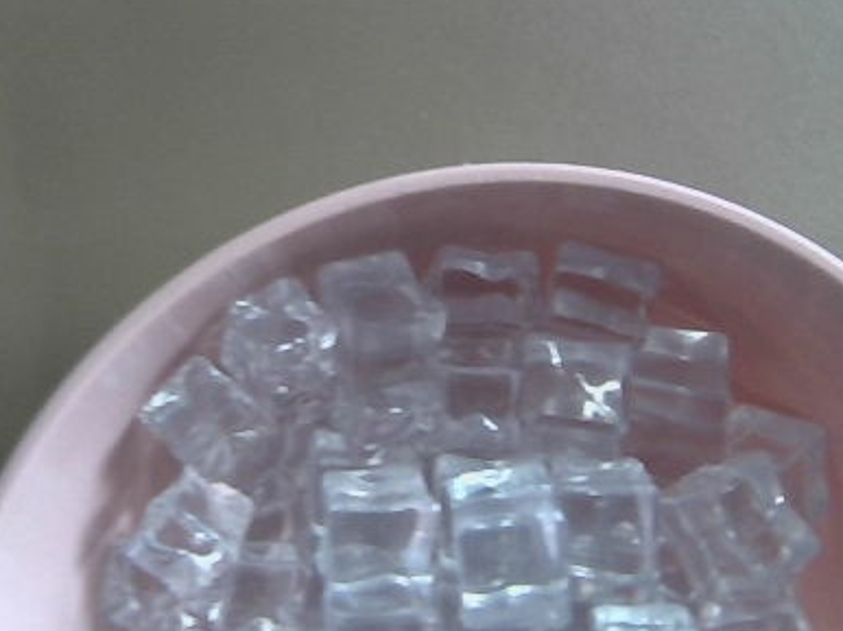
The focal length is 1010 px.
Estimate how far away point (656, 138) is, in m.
0.279
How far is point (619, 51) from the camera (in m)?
0.279
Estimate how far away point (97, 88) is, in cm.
27.7
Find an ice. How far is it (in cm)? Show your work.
Pixel: (199, 413)
Edge pixels: (167, 381), (259, 473)
Span in pixels = √((259 - 167)² + (473 - 381)²) = 130 px
Physical span ≈ 2.9 cm
Depth = focal length × physical span / span in pixels = 1010 × 2.9 / 130 = 22.5 cm
